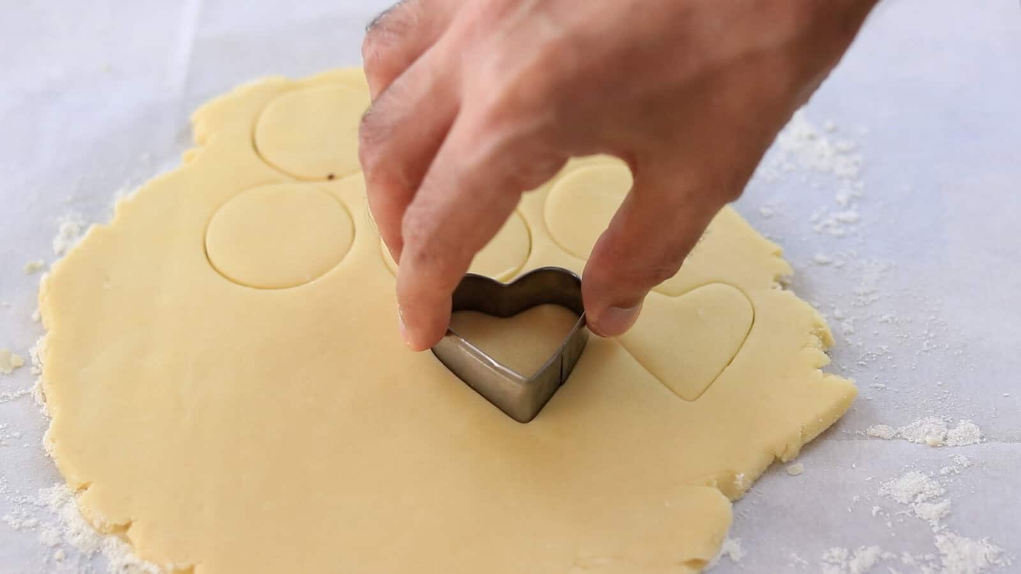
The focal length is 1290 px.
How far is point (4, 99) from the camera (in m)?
0.553
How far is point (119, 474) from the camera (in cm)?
42.3
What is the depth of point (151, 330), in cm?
45.3
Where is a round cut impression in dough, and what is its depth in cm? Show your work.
Pixel: (279, 236)
Endpoints: (205, 247), (352, 225)
Span in the image = sqrt((352 - 205)^2 + (247 - 225)^2) = 149 px
True span ≈ 5.5 cm
Distance from the camera = focal length * true span / span in the image = 1290 * 5.5 / 149 = 47.6 cm
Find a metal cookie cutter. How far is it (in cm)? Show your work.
Pixel: (510, 305)
Endpoints: (491, 402), (544, 266)
Span in the image = sqrt((544 - 491)^2 + (402 - 266)^2) = 146 px
True span ≈ 4.9 cm
Distance from the camera = focal length * true span / span in the image = 1290 * 4.9 / 146 = 43.3 cm
